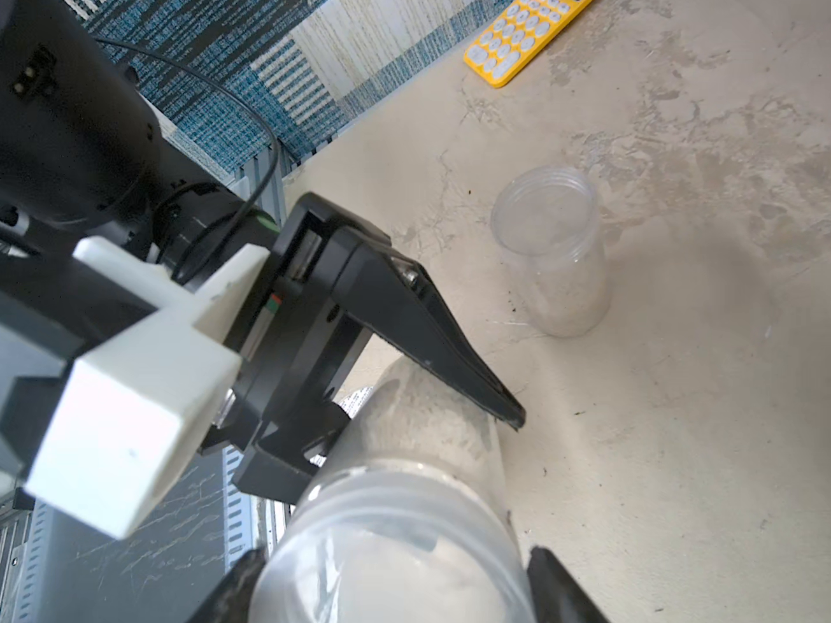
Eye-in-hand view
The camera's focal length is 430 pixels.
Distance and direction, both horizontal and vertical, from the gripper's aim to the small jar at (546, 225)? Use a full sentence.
To point right at the small jar at (546, 225), I need to shift 8.9 cm right and 2.8 cm up.
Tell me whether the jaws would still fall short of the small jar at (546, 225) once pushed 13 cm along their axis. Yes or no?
Yes
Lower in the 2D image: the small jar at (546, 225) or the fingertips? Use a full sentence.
In the 2D image, the fingertips appear lower than the small jar at (546, 225).
